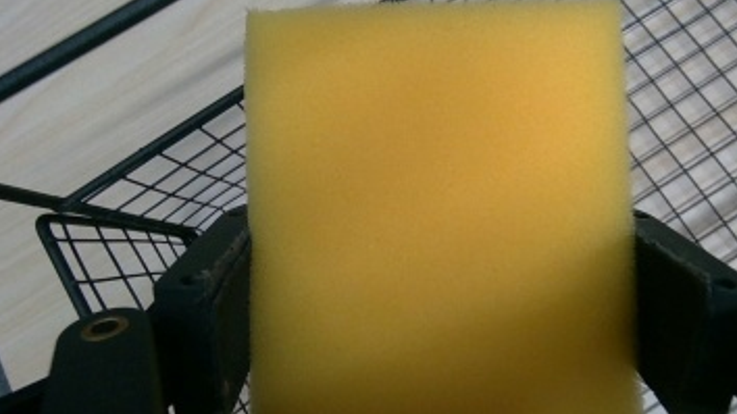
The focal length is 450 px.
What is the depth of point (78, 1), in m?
0.217
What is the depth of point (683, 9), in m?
0.195
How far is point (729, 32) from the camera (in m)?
0.192
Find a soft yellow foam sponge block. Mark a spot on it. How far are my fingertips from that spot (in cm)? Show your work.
Where the fingertips would meet: at (430, 227), depth: about 11.4 cm
Soft yellow foam sponge block: at (442, 296), depth: about 7.1 cm
Forward = object depth - fingertip depth = 7.1 - 11.4 = -4.3 cm
Right of the fingertips: about -0.2 cm
Down from the fingertips: about 0.8 cm
Distance = sqrt(forward^2 + right^2 + down^2) = sqrt((-4.3)^2 + (-0.2)^2 + 0.8^2) = 4.4 cm
